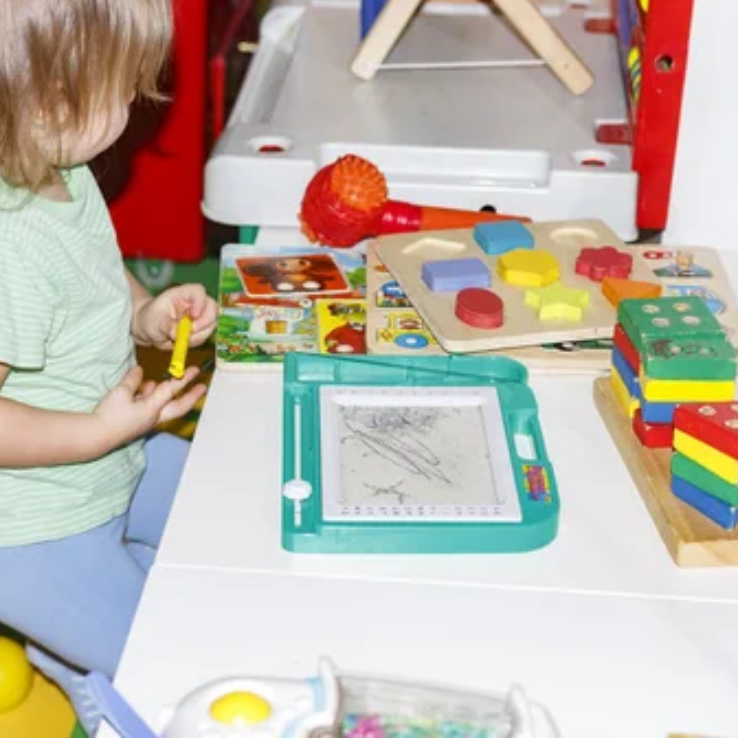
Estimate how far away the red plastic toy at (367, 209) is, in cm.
132.6
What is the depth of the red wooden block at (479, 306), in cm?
117.3
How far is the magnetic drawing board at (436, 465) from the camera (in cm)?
105.9
